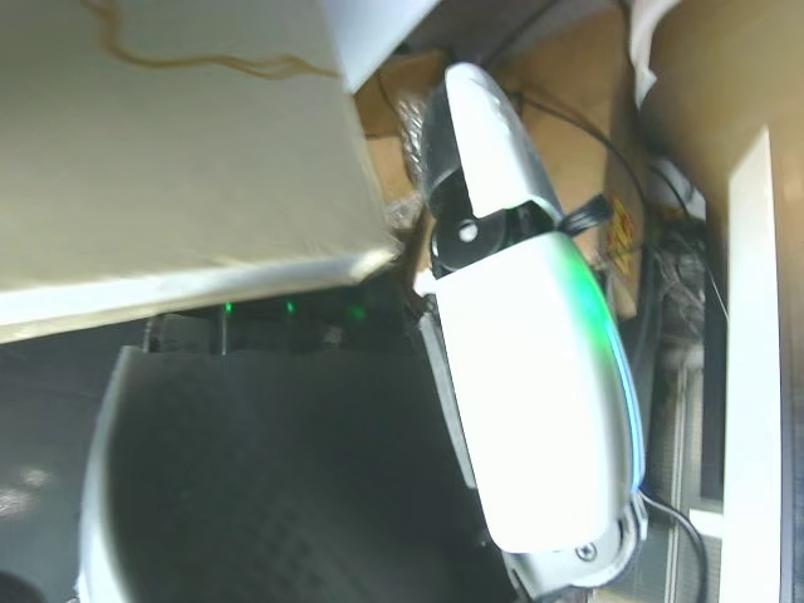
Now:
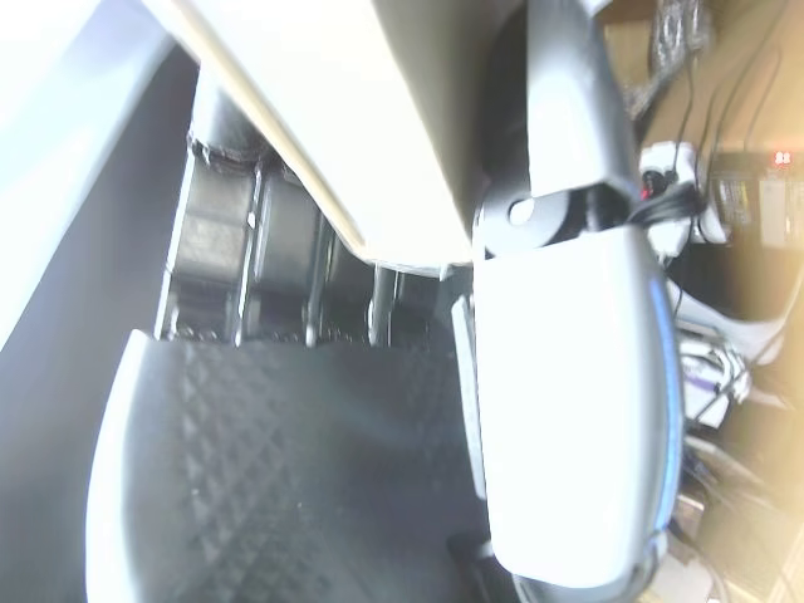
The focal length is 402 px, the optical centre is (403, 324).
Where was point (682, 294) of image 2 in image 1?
hidden
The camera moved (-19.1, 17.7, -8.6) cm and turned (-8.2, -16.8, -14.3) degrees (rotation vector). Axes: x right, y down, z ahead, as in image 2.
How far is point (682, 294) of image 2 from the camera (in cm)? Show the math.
Match in image 1: hidden, so can't triangulate
Depth by eye: about 82.1 cm
